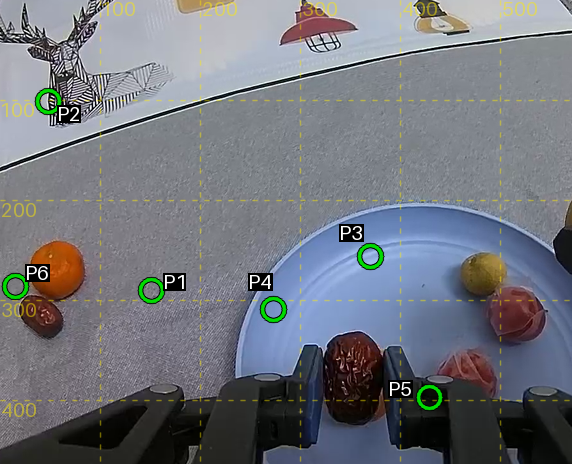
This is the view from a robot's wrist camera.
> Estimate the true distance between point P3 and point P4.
2.7 in.
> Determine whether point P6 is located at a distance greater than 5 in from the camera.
Yep.
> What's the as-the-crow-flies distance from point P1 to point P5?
8.4 in.
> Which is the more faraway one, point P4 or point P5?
Point P4.
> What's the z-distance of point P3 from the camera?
10.9 in.
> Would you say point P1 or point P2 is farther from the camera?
Point P2.
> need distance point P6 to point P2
8.2 in.
